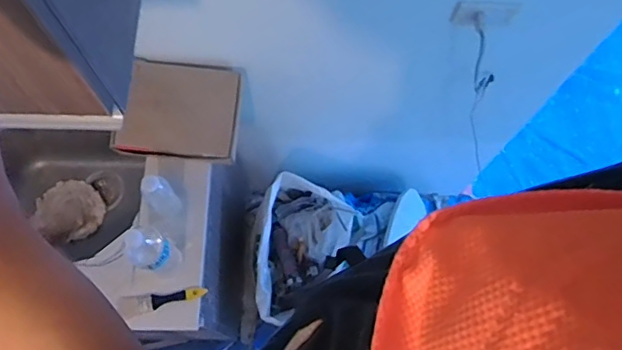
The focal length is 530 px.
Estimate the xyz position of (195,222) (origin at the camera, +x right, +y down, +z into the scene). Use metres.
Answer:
(-0.269, 0.111, 1.233)

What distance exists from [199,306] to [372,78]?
0.921 m

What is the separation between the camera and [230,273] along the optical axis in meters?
2.012

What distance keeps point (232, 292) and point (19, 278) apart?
1.774m

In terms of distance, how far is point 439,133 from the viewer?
185.2 centimetres

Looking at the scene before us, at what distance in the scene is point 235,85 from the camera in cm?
124.5

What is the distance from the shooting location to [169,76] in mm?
1211

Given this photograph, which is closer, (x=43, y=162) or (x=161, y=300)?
(x=161, y=300)

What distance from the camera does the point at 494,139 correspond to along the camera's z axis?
1.546 metres

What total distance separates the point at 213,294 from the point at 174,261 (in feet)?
0.563

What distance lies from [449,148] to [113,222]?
3.807 ft

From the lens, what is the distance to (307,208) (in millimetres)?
1568

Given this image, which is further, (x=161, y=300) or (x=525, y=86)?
(x=525, y=86)

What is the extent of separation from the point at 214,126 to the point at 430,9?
70.1 centimetres

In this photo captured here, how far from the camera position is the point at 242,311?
2033 millimetres

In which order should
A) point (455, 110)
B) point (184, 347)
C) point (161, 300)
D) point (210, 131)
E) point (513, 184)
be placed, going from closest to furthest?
point (161, 300) < point (210, 131) < point (455, 110) < point (184, 347) < point (513, 184)

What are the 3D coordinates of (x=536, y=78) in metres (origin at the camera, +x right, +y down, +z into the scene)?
(0.597, -0.255, 1.405)

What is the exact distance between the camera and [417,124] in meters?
1.832

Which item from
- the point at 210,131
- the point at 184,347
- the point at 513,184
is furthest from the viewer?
the point at 513,184

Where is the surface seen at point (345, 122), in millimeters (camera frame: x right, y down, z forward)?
(120, -182, 1834)

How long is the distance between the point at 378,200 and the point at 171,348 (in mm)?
945

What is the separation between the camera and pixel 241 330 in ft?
6.667

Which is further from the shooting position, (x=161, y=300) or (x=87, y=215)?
(x=87, y=215)
